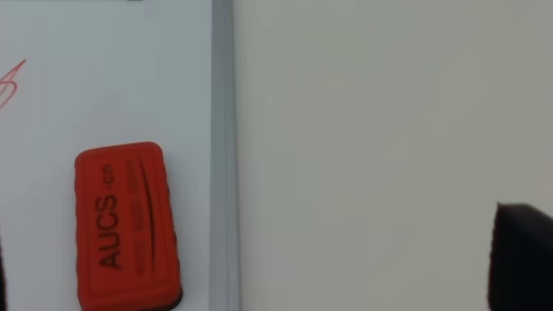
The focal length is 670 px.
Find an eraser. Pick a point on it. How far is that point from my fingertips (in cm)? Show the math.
Where the fingertips would meet: pixel (242, 240), depth ≈ 12.0 cm
Eraser: pixel (127, 231), depth ≈ 37.9 cm
Ahead = object depth − fingertip depth = 37.9 − 12.0 = 25.9 cm
Right of the fingertips ≈ -5.9 cm
Down from the fingertips ≈ 5.9 cm
Straight-line distance = √(ahead² + right² + down²) = √(25.9² + (-5.9)² + 5.9²) = 27.2 cm
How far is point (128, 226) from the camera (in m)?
0.381
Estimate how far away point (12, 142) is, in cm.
45.3
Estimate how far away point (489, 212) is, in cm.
42.6
